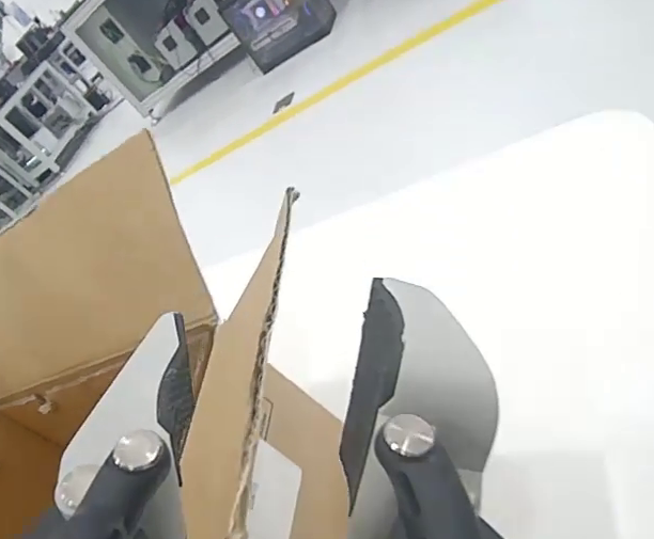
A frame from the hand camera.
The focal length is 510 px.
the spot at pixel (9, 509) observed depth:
0.41 m
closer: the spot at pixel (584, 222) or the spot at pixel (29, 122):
The spot at pixel (584, 222)
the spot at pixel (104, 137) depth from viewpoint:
4.59 m
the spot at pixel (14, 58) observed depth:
5.02 m
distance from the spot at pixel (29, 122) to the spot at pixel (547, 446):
5.59 m
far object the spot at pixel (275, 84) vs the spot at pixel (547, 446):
The spot at pixel (275, 84)
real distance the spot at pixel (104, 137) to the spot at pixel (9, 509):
4.73 m
